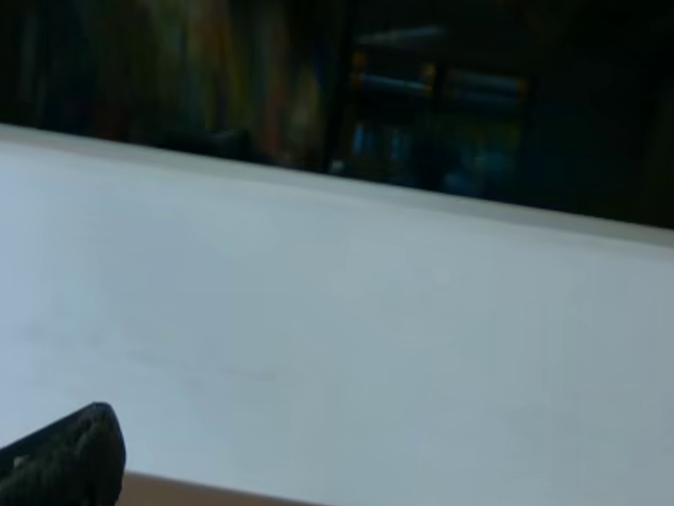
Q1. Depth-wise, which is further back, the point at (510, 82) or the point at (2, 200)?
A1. The point at (2, 200).

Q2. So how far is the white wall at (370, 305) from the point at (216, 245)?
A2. 17.8 cm.

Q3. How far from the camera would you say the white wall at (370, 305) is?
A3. 62.3 cm.

